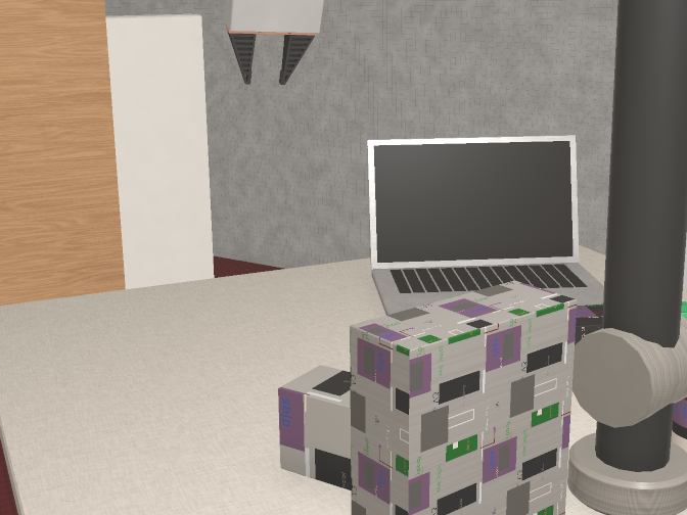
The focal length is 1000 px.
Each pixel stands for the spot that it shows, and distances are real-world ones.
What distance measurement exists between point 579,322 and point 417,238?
444mm

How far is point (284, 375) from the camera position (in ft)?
3.706

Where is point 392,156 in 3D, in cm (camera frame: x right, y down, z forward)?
(7.2, -15.0, 149.0)

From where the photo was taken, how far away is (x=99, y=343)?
4.045 ft

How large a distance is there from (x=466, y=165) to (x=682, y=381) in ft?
2.406

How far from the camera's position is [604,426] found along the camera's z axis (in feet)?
2.758

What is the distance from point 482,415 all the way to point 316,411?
0.684 feet

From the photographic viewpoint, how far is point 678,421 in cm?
93.8

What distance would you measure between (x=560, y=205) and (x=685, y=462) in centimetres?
71.0

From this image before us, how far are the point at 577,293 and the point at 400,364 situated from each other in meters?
0.760

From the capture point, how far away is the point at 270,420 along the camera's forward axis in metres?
1.016

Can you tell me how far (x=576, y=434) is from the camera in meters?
0.978

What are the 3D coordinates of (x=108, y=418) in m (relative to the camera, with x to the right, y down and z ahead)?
(-0.240, 0.165, 1.025)

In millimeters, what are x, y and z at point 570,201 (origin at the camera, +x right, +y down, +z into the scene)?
(343, -84, 1511)

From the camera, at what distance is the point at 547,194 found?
1508 millimetres

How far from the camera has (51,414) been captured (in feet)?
3.398

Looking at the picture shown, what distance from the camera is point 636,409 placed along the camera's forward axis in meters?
0.795
